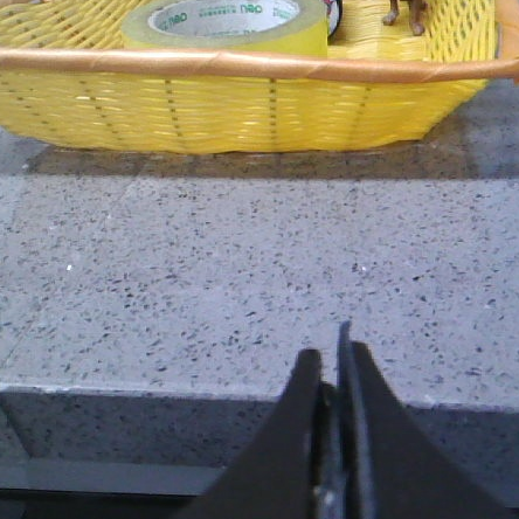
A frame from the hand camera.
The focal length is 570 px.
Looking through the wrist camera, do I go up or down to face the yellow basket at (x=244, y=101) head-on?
Up
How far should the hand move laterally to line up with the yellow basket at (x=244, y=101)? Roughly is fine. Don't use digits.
Four centimetres to the left
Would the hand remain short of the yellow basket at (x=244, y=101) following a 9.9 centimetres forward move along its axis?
Yes
